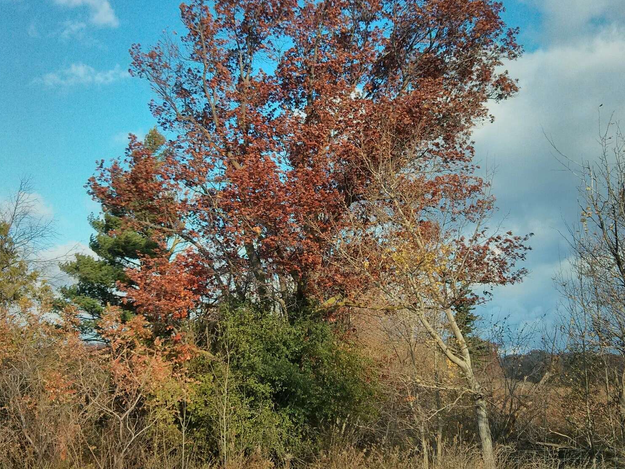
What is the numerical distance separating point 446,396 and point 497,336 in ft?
7.09

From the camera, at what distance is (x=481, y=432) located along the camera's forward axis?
1298 cm

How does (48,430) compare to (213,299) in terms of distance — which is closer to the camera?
(48,430)

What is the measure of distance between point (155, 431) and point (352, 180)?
8.20 m

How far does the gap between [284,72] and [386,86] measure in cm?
339

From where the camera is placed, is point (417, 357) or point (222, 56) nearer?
point (417, 357)

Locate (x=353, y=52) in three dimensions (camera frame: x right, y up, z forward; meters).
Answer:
(1.26, 5.57, 18.18)

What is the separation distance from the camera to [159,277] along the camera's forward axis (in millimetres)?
15563

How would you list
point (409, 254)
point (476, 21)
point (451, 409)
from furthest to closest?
point (476, 21) → point (451, 409) → point (409, 254)

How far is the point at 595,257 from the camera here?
45.5ft

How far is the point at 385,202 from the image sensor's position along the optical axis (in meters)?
14.7

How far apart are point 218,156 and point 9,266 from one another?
44.9 feet

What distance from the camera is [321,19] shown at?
18692mm

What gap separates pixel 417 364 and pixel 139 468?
730 centimetres

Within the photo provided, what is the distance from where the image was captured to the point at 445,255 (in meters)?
12.9

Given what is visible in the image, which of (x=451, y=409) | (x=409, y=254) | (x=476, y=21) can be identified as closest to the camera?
(x=409, y=254)

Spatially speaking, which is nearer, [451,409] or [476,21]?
[451,409]

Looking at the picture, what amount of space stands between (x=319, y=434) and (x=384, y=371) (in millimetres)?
2362

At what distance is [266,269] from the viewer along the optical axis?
1709cm

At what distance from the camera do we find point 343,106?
16166 millimetres

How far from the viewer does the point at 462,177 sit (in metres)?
15.7

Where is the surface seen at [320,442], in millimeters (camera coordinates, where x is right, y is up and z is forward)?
(199, -5224, 15300)

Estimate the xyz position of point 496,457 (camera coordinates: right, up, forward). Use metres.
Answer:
(3.97, -4.82, 13.27)
